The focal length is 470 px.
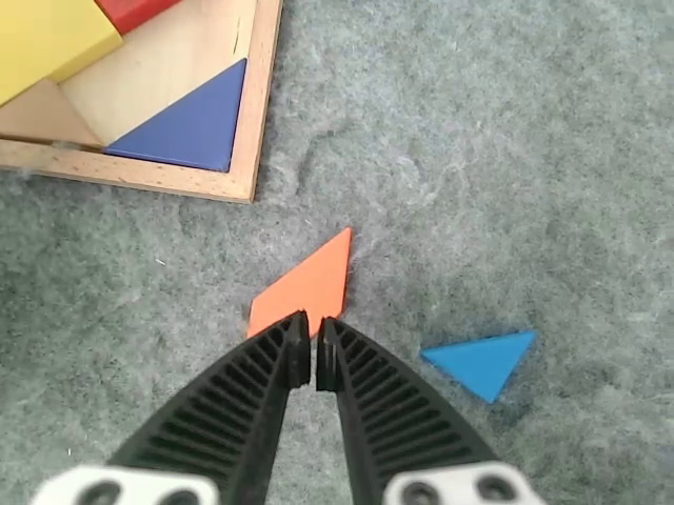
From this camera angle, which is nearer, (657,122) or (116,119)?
(116,119)

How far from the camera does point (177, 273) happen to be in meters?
0.189

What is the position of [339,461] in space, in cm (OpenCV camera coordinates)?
(-0.3, 8.2, 18.7)

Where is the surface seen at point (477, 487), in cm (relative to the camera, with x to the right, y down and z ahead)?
(2.0, 3.5, 7.2)

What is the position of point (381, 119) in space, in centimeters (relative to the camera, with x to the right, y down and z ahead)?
(1.5, -5.8, 20.6)

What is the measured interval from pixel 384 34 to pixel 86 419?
199mm

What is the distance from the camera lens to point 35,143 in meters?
0.180

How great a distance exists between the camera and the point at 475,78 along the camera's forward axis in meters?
0.213

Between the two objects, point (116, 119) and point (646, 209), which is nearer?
point (116, 119)

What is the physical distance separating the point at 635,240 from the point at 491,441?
10.9 centimetres

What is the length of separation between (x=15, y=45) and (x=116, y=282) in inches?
3.91

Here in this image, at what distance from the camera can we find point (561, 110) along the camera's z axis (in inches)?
8.49

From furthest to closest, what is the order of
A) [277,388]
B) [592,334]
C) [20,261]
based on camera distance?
[592,334] > [20,261] > [277,388]

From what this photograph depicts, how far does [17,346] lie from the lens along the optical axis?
18.0 centimetres

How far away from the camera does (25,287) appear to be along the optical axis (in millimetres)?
183

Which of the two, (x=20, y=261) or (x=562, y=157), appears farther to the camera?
(x=562, y=157)

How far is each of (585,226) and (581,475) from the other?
10.4cm

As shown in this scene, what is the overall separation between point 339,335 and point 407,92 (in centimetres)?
12.9

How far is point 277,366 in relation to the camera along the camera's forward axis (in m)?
0.107

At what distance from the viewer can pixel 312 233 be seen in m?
0.197

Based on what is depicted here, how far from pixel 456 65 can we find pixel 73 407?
0.211 m

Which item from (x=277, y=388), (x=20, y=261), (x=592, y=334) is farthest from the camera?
(x=592, y=334)

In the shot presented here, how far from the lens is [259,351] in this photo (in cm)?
11.1
